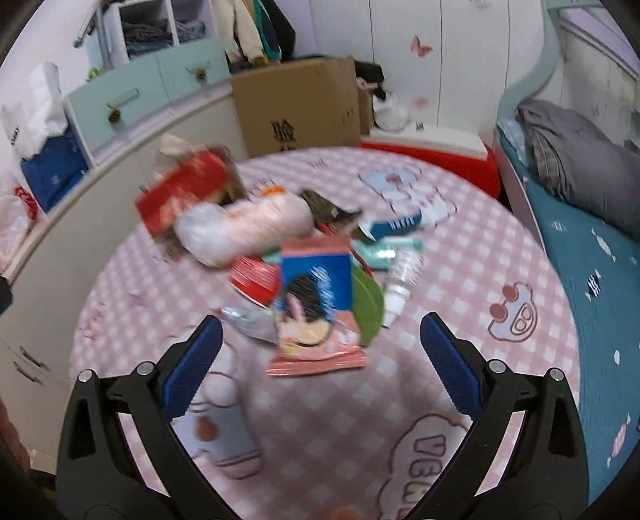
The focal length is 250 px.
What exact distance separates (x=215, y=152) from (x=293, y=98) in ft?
2.480

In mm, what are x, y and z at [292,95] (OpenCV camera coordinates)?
(-108, -559, 787)

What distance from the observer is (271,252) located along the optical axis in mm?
226

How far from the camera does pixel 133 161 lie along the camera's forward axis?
22.76 inches

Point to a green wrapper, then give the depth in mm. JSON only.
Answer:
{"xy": [368, 304], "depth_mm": 158}

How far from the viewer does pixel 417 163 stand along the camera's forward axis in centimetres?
32.4

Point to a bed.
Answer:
(600, 248)

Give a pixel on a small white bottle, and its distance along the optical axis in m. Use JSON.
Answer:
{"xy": [396, 292], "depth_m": 0.170}

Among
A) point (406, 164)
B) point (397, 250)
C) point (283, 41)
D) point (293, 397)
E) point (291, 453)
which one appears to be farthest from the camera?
point (283, 41)

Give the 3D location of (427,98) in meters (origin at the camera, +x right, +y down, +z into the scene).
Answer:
(0.623, -0.873, 1.164)

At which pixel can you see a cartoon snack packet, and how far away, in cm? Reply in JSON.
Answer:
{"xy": [316, 312], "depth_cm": 15.3}

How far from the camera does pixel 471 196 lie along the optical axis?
262 mm

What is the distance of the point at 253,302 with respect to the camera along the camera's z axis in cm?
19.7

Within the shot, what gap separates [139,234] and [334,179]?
30.4 cm

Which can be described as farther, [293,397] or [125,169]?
[125,169]

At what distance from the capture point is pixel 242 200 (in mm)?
223

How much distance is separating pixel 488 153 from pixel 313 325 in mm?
1430

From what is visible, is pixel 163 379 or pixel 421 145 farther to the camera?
pixel 421 145

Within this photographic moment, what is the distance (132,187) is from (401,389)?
33.53 inches

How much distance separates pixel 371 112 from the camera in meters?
1.139

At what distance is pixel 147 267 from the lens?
24.8 centimetres
